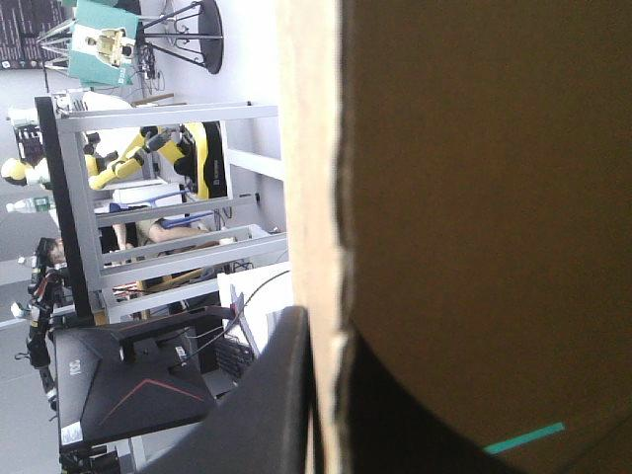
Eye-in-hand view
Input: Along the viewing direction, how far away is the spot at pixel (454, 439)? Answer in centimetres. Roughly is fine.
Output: 7
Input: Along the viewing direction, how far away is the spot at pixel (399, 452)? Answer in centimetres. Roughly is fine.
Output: 6
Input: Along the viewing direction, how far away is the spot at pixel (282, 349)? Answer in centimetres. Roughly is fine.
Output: 9
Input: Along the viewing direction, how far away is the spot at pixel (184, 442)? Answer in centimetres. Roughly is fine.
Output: 7
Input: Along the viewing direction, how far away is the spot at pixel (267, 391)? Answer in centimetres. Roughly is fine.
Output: 8
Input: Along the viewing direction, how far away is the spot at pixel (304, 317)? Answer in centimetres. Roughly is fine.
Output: 11
